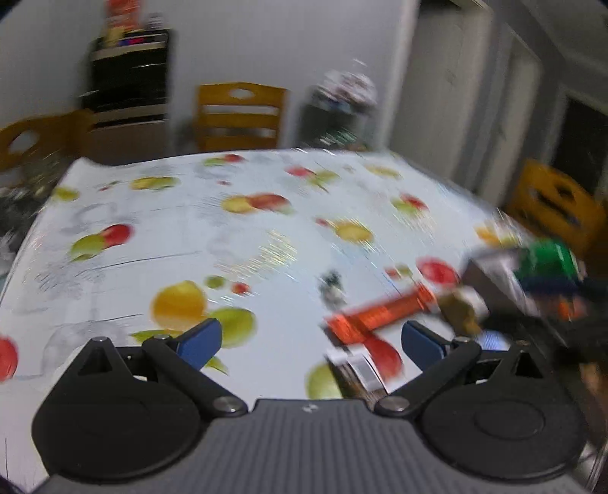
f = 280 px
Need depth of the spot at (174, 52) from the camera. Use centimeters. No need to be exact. Approximately 97 centimeters.
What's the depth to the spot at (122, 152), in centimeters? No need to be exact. It's 85 centimeters away.
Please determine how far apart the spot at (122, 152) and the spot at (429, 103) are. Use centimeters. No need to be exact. Around 248 centimeters.
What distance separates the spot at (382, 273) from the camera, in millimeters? Looks like 325 millimeters.
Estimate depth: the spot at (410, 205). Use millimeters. It's roughly 502 millimeters from the lens.
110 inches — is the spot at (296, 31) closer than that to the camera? yes
